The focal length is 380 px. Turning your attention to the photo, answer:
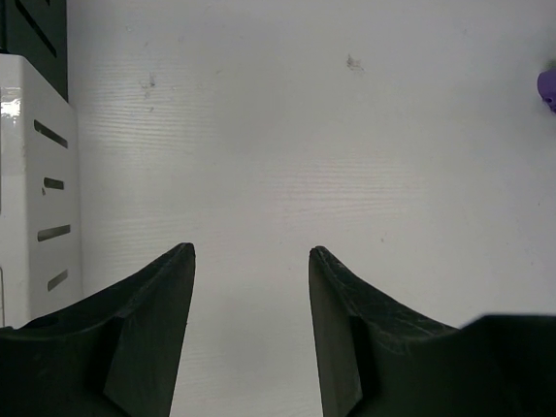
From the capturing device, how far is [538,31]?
0.439m

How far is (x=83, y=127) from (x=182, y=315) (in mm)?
242

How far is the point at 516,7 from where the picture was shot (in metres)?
0.430

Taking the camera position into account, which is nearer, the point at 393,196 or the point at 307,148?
the point at 307,148

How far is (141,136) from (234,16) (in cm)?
13.9

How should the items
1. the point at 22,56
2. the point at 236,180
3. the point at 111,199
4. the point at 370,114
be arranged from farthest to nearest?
the point at 370,114, the point at 236,180, the point at 111,199, the point at 22,56

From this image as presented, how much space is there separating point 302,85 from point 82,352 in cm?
33.6

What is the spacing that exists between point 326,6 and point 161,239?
27.0 cm

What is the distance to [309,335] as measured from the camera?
0.364 m

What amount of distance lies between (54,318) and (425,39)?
0.427 m

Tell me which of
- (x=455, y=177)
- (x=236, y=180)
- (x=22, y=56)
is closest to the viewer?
(x=22, y=56)

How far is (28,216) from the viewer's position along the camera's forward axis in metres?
0.188

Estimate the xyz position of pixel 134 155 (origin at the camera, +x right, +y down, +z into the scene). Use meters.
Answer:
(-0.123, -0.045, 0.318)

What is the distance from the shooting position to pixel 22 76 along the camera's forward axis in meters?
0.185

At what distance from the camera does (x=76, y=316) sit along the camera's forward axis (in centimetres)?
7.7

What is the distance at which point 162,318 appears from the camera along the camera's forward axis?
10.5cm

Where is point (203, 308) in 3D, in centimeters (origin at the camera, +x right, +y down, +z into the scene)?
(-6.7, 9.0, 33.6)

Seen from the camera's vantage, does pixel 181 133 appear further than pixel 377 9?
No

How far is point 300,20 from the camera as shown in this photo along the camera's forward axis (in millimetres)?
359

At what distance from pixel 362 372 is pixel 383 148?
13.40 inches

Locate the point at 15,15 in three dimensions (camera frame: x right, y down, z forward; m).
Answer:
(-0.139, -0.102, 0.192)

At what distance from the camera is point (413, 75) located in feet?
1.292
